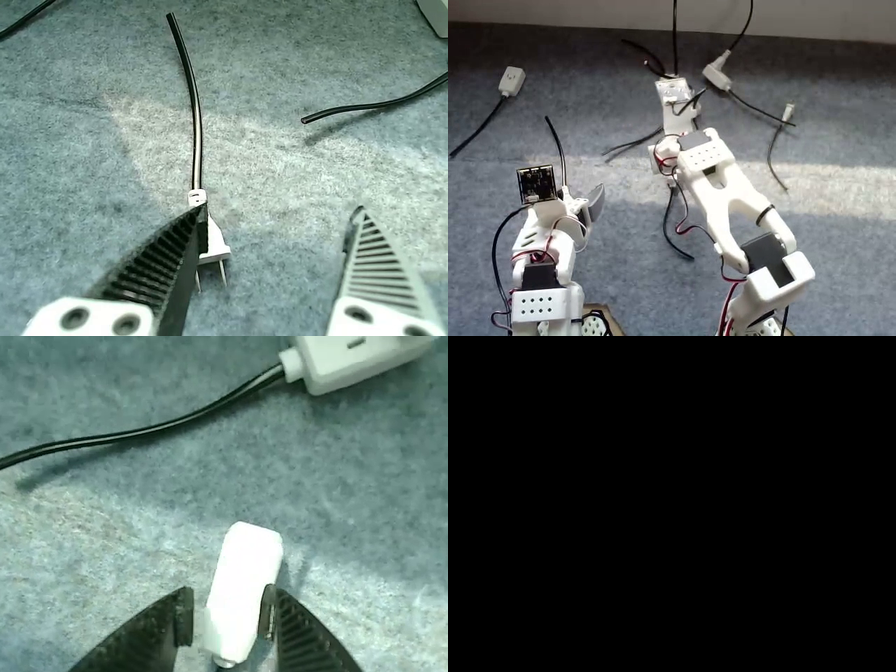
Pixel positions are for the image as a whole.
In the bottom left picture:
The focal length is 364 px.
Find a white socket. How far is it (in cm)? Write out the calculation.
Pixel: (245, 567)
Opposite edges: (218, 665), (260, 526)
Size in the image = sqrt((260 - 218)^2 + (665 - 526)^2) = 145 px
Actual size: about 5.5 cm
Depth = focal length * actual size / size in the image = 364 * 5.5 / 145 = 13.8 cm
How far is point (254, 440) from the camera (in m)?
0.15
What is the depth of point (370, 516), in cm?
15.3
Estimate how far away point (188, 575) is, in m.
0.16
